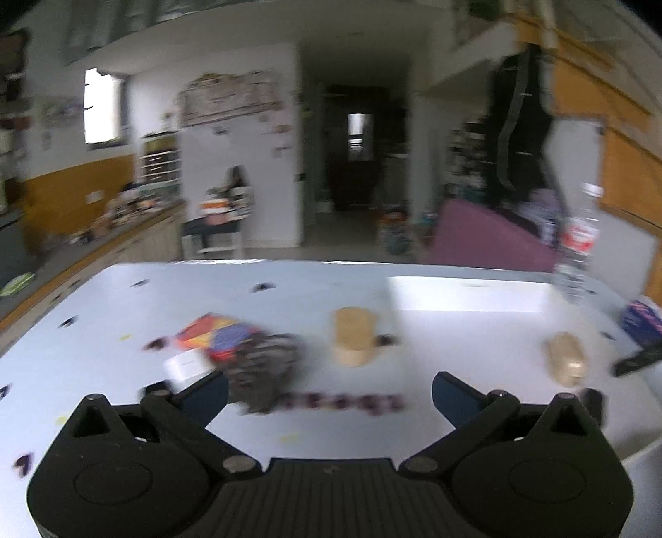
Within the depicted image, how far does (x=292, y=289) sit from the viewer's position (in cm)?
48.2

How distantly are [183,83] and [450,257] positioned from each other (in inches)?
109.06

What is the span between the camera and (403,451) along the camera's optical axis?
229 millimetres

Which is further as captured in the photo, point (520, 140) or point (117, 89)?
point (117, 89)

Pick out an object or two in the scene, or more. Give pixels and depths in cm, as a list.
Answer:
- small colourful box [214,335]: 33.7 cm
- earbud case [564,357]: 26.8 cm
- beige round container [353,335]: 33.7 cm
- tray [467,293]: 40.8 cm

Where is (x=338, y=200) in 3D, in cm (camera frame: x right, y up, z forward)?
(11.5, 147.5, 430.4)

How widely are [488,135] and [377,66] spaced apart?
2.526 meters

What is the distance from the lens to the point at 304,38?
6.217 ft

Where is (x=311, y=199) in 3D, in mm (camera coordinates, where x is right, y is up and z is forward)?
(-225, 1196, 3471)

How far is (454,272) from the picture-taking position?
0.544m

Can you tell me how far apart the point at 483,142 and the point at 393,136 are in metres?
3.240

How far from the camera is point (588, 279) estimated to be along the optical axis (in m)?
0.551

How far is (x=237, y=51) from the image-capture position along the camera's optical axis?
77.98 inches

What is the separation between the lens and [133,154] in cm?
234.1

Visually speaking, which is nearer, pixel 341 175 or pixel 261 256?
pixel 261 256

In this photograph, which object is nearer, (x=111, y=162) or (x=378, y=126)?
(x=111, y=162)

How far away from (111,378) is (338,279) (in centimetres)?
37.7

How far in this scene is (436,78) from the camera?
1594mm
